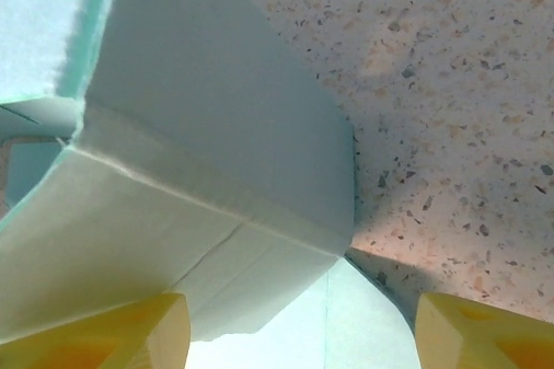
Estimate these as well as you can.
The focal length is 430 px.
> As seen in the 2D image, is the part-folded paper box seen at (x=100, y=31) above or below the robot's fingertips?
In the 2D image, the part-folded paper box seen at (x=100, y=31) is above the robot's fingertips.
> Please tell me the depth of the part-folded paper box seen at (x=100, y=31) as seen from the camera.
Roughly 5.6 cm from the viewpoint.
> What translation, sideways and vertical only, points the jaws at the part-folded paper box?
About 2.7 cm left and 6.2 cm up.
